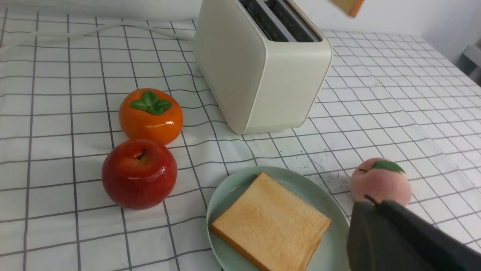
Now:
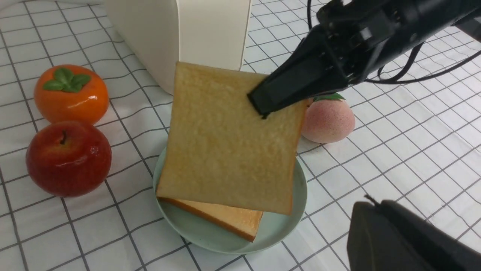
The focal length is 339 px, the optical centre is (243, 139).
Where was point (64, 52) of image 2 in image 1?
[149, 76]
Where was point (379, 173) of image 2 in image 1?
hidden
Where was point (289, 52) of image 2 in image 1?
[351, 114]
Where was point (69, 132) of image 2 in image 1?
[147, 150]
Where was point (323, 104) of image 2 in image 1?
[383, 173]
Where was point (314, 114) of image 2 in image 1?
[372, 180]
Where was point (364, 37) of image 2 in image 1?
moved
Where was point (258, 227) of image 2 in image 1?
out of view
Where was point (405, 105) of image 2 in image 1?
[461, 190]
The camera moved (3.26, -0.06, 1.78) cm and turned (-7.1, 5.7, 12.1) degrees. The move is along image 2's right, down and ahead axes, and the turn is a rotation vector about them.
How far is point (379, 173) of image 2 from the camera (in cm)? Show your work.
Same point in image 1: hidden, so can't triangulate
Estimated depth ≈ 49.9 cm
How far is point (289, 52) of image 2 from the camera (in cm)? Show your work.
Same point in image 1: (351, 114)
Lens distortion: small
With the camera's turn undone = (351, 114) rotated by (7.1, -5.7, -12.1) degrees = (305, 54)
Parallax in x = 305 − 289 = 16 px
Pixels from centre = 305 − 243 = 62 px
Depth = (focal length × move right − pixels from centre × move ahead) / parallax = (339 × 3.26 − 62 × 1.78) / 16 = (1105.14 − 110.36) / 16 = 994.78 / 16 = 62.2 cm
